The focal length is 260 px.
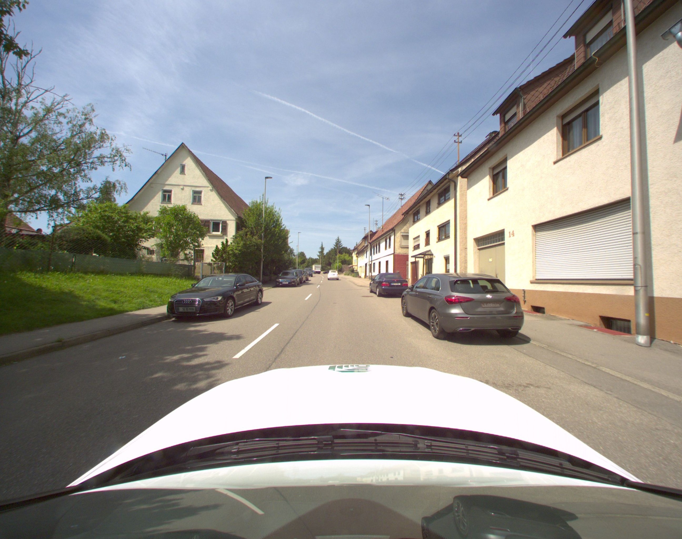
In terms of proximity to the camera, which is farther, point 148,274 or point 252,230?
point 252,230

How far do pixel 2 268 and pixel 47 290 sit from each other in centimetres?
158

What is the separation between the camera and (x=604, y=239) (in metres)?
6.37

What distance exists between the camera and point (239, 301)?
936 cm

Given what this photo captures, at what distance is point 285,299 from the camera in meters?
13.3

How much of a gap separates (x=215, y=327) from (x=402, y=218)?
20825 millimetres

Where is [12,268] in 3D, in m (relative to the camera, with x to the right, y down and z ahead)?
(-10.50, 0.03, 8.03)

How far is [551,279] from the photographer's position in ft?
25.6

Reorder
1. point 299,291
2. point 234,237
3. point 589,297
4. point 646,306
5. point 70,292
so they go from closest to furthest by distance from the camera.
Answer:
point 646,306
point 589,297
point 70,292
point 299,291
point 234,237

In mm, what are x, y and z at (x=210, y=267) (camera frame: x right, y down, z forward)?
(-11476, -42, 21722)

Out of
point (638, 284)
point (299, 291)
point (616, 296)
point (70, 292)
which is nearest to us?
point (638, 284)

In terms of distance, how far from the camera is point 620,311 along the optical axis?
231 inches

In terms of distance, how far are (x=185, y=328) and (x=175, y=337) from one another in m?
1.02

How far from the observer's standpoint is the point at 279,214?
26892 mm

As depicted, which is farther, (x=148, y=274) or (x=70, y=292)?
(x=148, y=274)

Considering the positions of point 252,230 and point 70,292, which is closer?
point 70,292

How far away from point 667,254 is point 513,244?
4.61 meters

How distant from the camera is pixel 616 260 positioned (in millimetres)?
6062

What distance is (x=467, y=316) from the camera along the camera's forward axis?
507 cm

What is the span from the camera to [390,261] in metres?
25.6

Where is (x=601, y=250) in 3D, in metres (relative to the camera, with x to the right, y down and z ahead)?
(6.44, -0.43, 6.44)

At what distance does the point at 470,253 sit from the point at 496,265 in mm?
1997

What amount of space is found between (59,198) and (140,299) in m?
14.1
